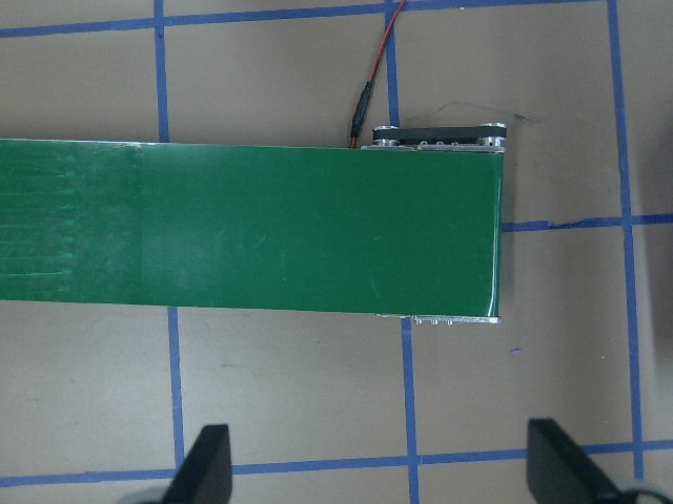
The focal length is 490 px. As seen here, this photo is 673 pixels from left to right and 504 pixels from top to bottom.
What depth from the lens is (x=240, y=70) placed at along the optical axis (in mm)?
513

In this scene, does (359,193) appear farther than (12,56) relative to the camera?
No

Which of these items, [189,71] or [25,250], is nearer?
[25,250]

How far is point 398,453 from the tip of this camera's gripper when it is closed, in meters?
0.391

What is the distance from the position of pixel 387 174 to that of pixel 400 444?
285mm

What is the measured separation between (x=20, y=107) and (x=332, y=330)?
40.8cm

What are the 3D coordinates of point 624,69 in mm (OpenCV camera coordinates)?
(298, -190, 513)

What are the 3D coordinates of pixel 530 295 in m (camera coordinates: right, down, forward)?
(0.199, 0.050, 0.514)

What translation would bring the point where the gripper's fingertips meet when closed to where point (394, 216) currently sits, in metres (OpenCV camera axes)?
(0.037, -0.090, 0.288)

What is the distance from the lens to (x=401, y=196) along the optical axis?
17.61 inches

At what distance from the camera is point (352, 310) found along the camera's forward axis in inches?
17.59

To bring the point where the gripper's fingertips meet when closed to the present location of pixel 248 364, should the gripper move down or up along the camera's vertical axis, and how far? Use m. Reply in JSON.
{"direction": "down", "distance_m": 0.063}

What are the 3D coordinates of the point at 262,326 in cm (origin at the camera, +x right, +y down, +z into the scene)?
(-8.5, 8.2, 51.4)

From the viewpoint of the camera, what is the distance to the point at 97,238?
0.448 m

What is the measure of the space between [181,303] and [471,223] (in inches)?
10.92

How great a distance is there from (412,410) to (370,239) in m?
0.197

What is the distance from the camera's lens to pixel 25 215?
44.8cm

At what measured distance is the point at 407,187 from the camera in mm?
447

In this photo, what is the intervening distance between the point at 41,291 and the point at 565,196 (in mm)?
526

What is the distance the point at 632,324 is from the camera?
1.687 ft

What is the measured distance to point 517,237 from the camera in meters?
0.514

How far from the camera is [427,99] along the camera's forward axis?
0.513 meters

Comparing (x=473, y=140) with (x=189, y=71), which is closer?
(x=473, y=140)

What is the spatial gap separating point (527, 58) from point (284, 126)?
10.51 inches

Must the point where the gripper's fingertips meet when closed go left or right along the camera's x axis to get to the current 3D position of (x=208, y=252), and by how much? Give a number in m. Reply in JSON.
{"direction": "left", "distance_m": 0.134}
